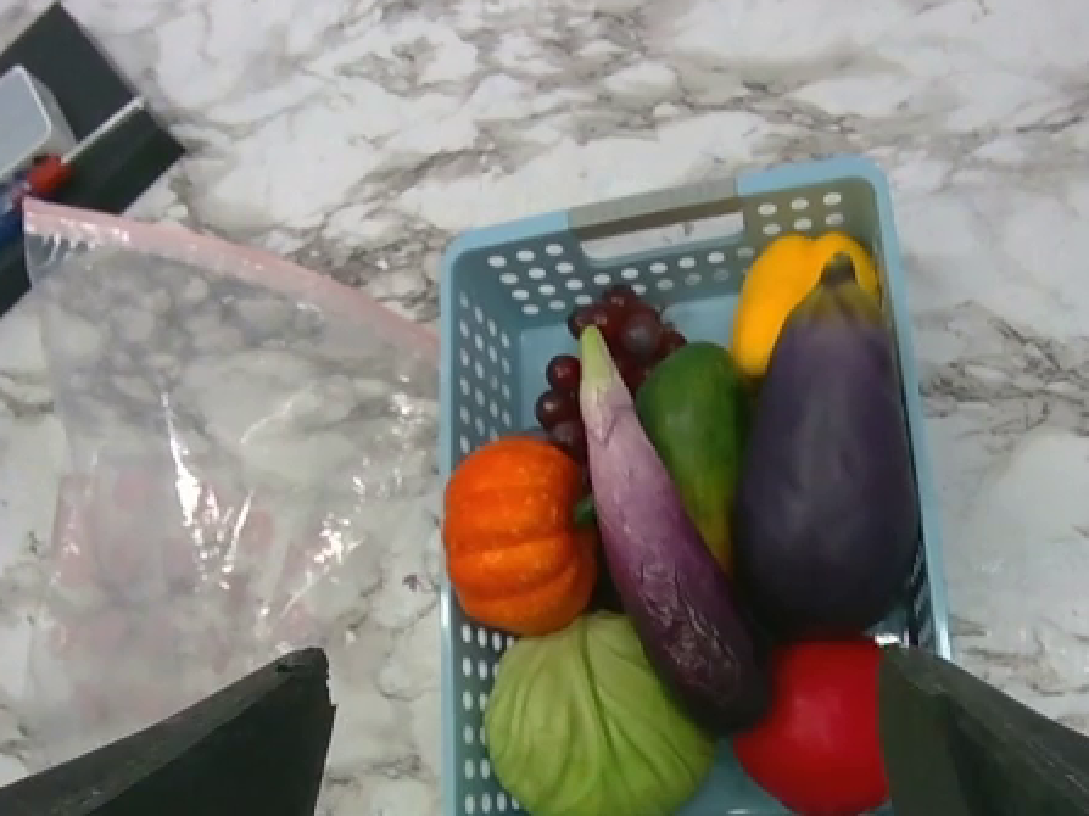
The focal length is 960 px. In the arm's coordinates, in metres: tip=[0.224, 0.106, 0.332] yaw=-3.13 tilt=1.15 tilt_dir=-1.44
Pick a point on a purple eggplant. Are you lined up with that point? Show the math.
Purple eggplant: at (702, 646)
Going straight down, the gripper lands at: (784, 755)
Error right in the image ≈ -0.026 m
Error up in the image ≈ 0.040 m
Image right, in the arm's axes = (cos(yaw), sin(yaw)) = (cos(-3.13), sin(-3.13)) = (-1.000, -0.012)
Image up, in the arm's axes = (-sin(yaw), cos(yaw)) = (0.012, -1.000)
Move = error right × image right + error up × image up = -0.026 × (-1.000, -0.012) + 0.040 × (0.012, -1.000) = (0.026, -0.040) m
Target = tip + move = (0.224, 0.106) + (0.026, -0.040) = (0.250, 0.066) m
Length of the move = √(0.026² + (-0.040)²) = 0.048 m
Lined up (within 0.02 m)? 0.048 ≥ 0.02, so no
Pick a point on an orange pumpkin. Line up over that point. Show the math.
Orange pumpkin: at (520, 554)
Going straight down, the gripper lands at: (784, 755)
Error right in the image ≈ -0.095 m
Error up in the image ≈ 0.078 m
Image right, in the arm's axes = (cos(yaw), sin(yaw)) = (cos(-3.13), sin(-3.13)) = (-1.000, -0.012)
Image up, in the arm's axes = (-sin(yaw), cos(yaw)) = (0.012, -1.000)
Move = error right × image right + error up × image up = -0.095 × (-1.000, -0.012) + 0.078 × (0.012, -1.000) = (0.096, -0.077) m
Target = tip + move = (0.224, 0.106) + (0.096, -0.077) = (0.320, 0.029) m
Length of the move = √(0.096² + (-0.077)²) = 0.123 m
Lined up already (within 0.02 m)? 0.123 ≥ 0.02, so no
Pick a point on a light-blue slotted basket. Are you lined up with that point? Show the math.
Light-blue slotted basket: at (515, 276)
Going straight down, the gripper lands at: (784, 755)
Error right in the image ≈ -0.124 m
Error up in the image ≈ 0.238 m
Image right, in the arm's axes = (cos(yaw), sin(yaw)) = (cos(-3.13), sin(-3.13)) = (-1.000, -0.012)
Image up, in the arm's axes = (-sin(yaw), cos(yaw)) = (0.012, -1.000)
Move = error right × image right + error up × image up = -0.124 × (-1.000, -0.012) + 0.238 × (0.012, -1.000) = (0.127, -0.237) m
Target = tip + move = (0.224, 0.106) + (0.127, -0.237) = (0.351, -0.131) m
Length of the move = √(0.127² + (-0.237)²) = 0.269 m
Lined up (within 0.02 m)? 0.269 ≥ 0.02, so no
